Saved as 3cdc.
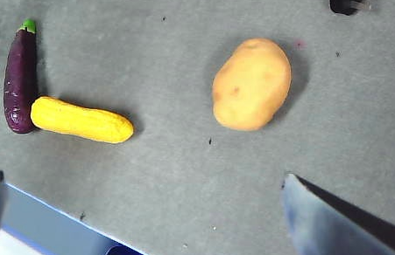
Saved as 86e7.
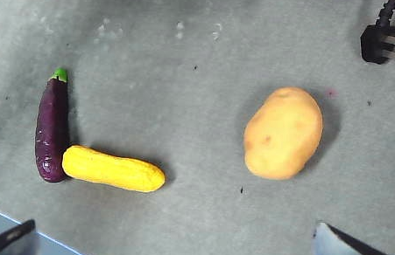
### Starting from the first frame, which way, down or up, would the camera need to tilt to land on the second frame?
Up

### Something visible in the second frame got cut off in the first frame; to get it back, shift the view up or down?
Up

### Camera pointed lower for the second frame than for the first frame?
No

